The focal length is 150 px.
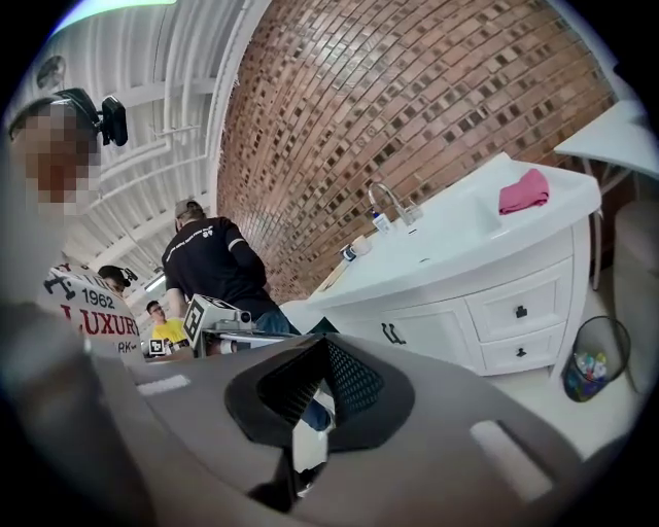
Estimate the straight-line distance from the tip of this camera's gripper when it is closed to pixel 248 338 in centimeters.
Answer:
11.7

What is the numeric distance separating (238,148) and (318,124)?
110.9 cm

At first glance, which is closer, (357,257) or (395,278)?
(395,278)

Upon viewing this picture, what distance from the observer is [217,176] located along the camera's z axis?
1.913 m

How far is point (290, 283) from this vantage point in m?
2.166

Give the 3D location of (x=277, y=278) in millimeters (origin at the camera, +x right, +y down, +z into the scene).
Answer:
(-773, 327, 2355)

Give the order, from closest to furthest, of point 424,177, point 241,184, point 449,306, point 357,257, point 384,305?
point 449,306 → point 384,305 → point 424,177 → point 357,257 → point 241,184

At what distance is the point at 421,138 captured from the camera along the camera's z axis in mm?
577

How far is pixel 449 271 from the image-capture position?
33.5 centimetres

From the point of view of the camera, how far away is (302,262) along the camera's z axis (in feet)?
5.672

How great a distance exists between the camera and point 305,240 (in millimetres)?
1489

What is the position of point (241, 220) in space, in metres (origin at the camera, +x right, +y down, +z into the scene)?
(-1.264, -0.547, 2.096)

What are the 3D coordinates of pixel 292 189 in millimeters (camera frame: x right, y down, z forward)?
(-287, -578, 1241)

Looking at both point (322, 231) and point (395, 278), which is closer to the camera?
point (395, 278)

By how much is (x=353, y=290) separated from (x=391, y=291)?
157mm

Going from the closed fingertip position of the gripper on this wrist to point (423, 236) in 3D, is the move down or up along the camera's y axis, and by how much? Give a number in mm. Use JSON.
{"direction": "up", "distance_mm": 137}

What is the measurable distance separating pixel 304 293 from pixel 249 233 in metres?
1.198

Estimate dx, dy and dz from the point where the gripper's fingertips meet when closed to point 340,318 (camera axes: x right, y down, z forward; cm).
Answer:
(8.0, 27.7, 69.5)

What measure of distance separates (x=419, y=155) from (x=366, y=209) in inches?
17.64

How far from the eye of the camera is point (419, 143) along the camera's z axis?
23.49 inches

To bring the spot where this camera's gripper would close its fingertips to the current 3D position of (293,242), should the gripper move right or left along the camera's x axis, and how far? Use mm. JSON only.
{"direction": "left", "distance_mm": 341}

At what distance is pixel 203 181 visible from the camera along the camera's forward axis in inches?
89.42

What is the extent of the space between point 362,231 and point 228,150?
73.76 inches

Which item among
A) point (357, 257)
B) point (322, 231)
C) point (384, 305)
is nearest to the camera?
point (384, 305)

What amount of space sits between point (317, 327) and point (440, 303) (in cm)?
110.2

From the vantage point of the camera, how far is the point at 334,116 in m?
0.739

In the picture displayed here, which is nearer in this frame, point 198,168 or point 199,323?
point 199,323
